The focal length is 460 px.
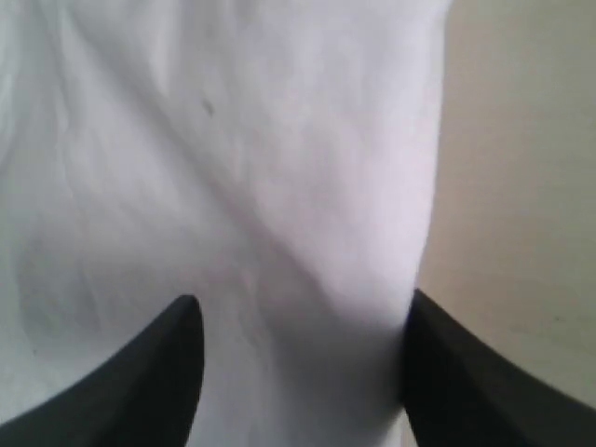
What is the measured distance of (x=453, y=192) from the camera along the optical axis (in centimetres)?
12.3

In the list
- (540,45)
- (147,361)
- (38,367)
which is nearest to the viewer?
(147,361)

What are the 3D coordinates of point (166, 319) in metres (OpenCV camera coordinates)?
(-0.029, 0.026, 0.102)

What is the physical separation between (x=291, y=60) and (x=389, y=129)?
0.121 feet

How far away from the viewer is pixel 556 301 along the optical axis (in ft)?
0.38

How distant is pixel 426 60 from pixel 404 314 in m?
0.07

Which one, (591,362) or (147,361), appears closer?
(147,361)

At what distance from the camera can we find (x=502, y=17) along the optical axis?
0.11 meters

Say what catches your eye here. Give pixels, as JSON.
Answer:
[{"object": "white T-shirt", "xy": [234, 140]}]

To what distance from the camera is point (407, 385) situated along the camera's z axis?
0.11 m

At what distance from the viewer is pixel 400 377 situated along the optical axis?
4.53 inches

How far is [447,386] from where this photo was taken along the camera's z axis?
0.284 ft

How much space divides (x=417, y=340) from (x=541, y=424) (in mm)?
39

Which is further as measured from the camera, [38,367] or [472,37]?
[38,367]

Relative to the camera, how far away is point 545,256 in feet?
0.37

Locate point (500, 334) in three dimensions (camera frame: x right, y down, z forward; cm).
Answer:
(5.5, 3.5, 12.4)

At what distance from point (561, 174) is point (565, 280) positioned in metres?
0.03

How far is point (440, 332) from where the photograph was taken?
0.306 feet
